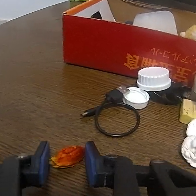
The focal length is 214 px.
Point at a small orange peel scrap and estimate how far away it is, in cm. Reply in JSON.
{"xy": [68, 155], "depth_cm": 15.9}
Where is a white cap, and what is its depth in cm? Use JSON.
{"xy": [153, 77], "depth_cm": 22.6}
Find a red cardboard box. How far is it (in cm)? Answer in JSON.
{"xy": [124, 50], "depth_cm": 25.9}
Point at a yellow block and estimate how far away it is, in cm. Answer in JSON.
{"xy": [188, 110], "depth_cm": 20.5}
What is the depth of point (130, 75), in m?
0.277
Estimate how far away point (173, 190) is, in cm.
6.3
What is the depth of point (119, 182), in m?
0.074
